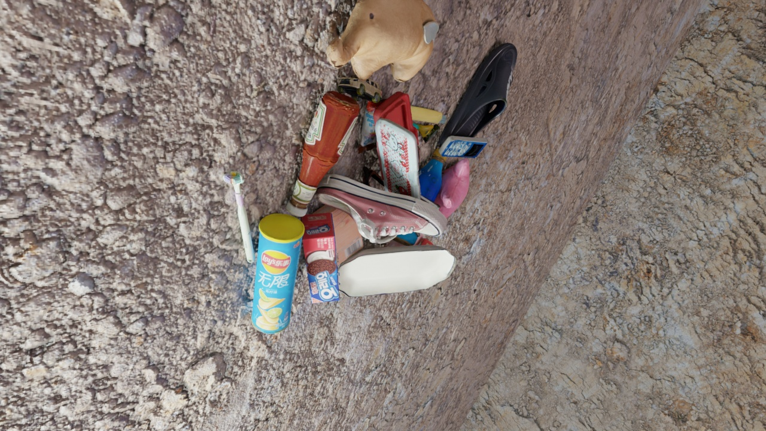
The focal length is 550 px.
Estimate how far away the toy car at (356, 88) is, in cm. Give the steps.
Opposite edges: (336, 85), (381, 93)
Actual size ≈ 7.2 cm
Apparent size = √((381 - 336)² + (93 - 85)²) = 46 px
Distance from the camera = focal length × actual size / apparent size = 550 × 7.2 / 46 = 86.1 cm
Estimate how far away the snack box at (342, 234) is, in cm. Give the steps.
Opposite edges: (324, 205), (349, 257)
Actual size ≈ 10.9 cm
Apparent size = √((349 - 324)² + (257 - 205)²) = 58 px
Distance from the camera = focal length × actual size / apparent size = 550 × 10.9 / 58 = 103.4 cm
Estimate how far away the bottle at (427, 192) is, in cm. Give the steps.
Opposite edges: (438, 149), (404, 244)
Actual size ≈ 21.4 cm
Apparent size = √((438 - 404)² + (244 - 149)²) = 101 px
Distance from the camera = focal length × actual size / apparent size = 550 × 21.4 / 101 = 116.5 cm
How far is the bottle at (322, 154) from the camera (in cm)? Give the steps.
Opposite edges: (344, 94), (292, 215)
Actual size ≈ 20.6 cm
Apparent size = √((344 - 292)² + (215 - 94)²) = 132 px
Distance from the camera = focal length × actual size / apparent size = 550 × 20.6 / 132 = 85.8 cm
